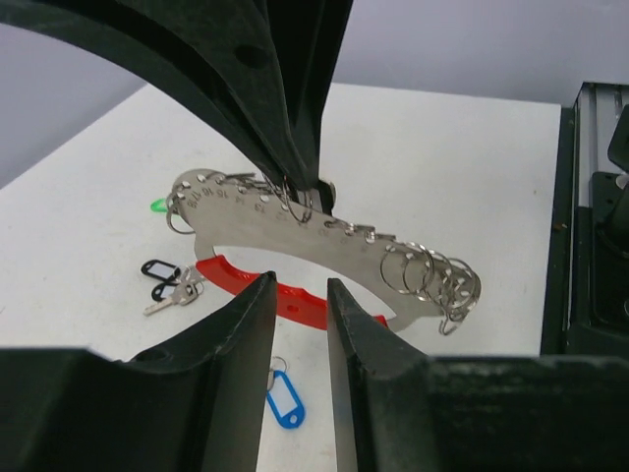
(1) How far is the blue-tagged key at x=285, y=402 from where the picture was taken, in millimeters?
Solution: 297
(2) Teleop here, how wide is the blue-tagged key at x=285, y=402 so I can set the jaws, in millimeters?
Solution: 21
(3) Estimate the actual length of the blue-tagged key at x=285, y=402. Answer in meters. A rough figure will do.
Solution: 0.04
